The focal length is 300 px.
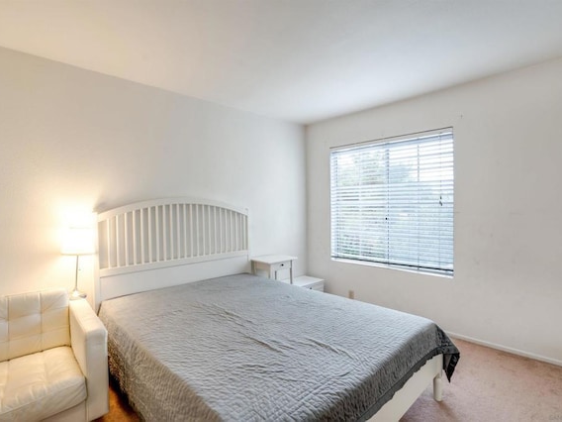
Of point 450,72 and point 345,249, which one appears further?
point 345,249

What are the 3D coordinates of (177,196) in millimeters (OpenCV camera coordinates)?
(-1053, -147, 3038)

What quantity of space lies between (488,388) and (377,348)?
4.16ft

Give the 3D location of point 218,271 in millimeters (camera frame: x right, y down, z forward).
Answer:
(-692, 669, 3286)

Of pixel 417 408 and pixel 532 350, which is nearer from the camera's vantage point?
pixel 417 408

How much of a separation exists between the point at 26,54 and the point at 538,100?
13.4 ft

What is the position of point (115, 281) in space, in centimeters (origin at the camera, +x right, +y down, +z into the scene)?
(-144, 61, 259)

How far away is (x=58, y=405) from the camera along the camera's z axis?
154 centimetres

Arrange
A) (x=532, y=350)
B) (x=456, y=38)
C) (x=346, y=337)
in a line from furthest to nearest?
(x=532, y=350), (x=456, y=38), (x=346, y=337)

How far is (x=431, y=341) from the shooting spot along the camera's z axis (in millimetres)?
1901

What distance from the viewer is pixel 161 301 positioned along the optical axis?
2.43 metres

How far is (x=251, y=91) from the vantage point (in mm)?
3002

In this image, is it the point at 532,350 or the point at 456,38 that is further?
the point at 532,350

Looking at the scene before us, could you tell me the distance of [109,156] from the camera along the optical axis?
8.65 ft

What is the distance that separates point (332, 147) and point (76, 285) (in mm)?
3211

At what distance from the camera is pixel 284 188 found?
13.4ft

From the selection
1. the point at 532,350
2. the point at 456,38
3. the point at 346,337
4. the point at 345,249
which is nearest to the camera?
the point at 346,337

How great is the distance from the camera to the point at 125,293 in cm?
264

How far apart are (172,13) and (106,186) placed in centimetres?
156

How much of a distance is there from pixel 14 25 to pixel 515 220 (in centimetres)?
405

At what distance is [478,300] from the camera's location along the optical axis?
286cm

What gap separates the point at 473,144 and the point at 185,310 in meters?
2.97

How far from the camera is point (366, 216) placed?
12.4 ft
